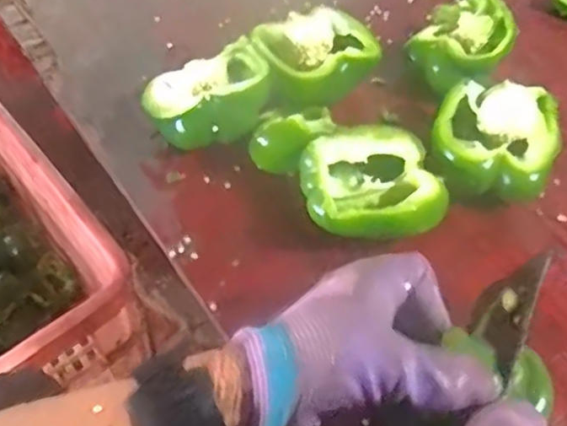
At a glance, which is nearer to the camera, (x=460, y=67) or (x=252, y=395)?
(x=252, y=395)

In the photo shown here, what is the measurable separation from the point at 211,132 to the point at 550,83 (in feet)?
1.01

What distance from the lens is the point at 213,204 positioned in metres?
0.46

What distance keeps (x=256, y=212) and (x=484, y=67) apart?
222mm

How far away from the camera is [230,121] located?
0.47m

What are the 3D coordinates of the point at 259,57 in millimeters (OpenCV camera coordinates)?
(-19, -118, 500)

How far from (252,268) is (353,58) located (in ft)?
0.62

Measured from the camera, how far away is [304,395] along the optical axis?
0.946ft

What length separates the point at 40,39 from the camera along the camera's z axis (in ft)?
1.87

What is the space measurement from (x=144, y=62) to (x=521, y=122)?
0.31m

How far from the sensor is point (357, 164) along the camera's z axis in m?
0.44

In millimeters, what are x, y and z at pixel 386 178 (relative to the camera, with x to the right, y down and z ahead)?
(70, -23, 444)

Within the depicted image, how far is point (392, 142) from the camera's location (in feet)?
1.49

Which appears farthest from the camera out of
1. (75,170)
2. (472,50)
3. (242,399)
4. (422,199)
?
(75,170)

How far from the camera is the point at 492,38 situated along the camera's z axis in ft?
1.77

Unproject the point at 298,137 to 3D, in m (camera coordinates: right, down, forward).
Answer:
(0.011, -0.053, 0.458)

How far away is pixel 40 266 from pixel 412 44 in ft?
1.70

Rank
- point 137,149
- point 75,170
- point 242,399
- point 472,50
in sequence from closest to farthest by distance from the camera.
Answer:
1. point 242,399
2. point 137,149
3. point 472,50
4. point 75,170

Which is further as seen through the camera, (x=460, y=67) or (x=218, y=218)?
(x=460, y=67)

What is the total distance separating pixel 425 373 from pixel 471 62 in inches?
12.21

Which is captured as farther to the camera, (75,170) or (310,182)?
(75,170)

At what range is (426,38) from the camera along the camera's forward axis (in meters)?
0.54

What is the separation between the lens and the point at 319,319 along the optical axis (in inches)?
11.82
